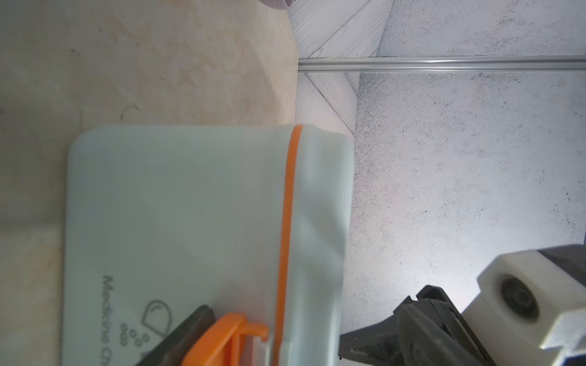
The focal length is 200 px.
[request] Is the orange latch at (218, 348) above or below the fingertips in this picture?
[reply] Below.
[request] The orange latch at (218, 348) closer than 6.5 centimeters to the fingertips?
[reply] Yes.
